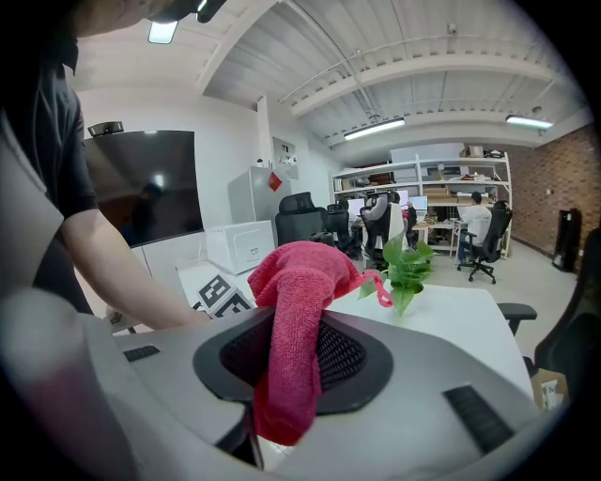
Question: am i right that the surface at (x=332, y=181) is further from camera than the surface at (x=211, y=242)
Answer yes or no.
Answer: yes

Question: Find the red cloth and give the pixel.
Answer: (x=299, y=273)

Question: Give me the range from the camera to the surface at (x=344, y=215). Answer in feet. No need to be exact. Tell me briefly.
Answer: Seen from the camera, the surface at (x=344, y=215) lies at a depth of 7 ft.

